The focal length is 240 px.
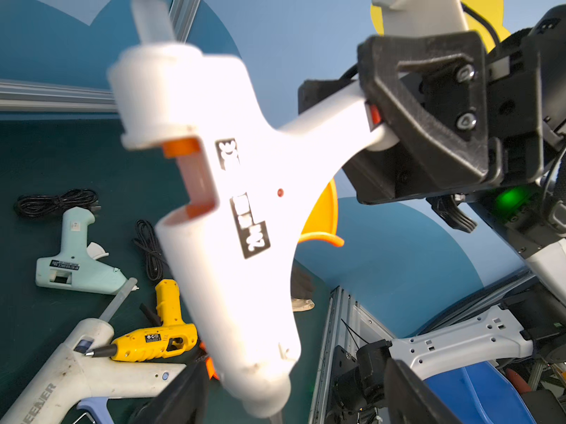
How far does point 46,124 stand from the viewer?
0.480 metres

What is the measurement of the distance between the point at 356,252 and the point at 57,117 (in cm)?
71.8

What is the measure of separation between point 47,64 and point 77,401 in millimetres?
492

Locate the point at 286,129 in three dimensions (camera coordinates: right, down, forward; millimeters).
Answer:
(1, -24, 77)

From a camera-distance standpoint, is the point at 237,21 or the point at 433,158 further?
the point at 237,21

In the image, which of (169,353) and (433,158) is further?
(169,353)

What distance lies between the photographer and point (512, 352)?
1.018ft

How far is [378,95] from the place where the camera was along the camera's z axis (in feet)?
0.256

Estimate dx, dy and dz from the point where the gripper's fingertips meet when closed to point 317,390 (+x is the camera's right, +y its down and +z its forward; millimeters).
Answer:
(59, 263, 337)

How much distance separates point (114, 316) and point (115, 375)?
8.6cm

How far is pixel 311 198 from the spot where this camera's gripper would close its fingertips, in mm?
62

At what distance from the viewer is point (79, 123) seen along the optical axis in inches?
20.82

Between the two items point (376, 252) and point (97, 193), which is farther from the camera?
point (376, 252)

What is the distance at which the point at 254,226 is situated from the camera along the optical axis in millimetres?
67

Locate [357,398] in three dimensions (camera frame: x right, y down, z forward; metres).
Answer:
(0.135, 0.317, 0.402)

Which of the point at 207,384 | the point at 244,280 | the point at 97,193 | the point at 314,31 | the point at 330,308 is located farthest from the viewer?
the point at 330,308

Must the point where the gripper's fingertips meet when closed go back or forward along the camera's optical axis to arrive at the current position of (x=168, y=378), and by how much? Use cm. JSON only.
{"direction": "forward", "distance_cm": 20.5}

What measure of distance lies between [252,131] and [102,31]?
593mm

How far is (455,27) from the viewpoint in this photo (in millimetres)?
134

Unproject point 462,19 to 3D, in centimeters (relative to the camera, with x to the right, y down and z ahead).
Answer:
(10.0, -9.9, 13.1)

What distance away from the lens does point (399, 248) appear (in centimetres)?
62.6

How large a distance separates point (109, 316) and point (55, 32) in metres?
0.433

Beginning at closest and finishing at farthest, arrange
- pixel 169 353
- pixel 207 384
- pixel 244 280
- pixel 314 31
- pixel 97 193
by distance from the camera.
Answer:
1. pixel 244 280
2. pixel 207 384
3. pixel 169 353
4. pixel 97 193
5. pixel 314 31

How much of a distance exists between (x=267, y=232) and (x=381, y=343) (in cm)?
44.7

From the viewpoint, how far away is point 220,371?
0.234 feet

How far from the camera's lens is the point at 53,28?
0.424 m

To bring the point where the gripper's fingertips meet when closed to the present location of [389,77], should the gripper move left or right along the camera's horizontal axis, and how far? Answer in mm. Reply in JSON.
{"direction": "right", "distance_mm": 28}
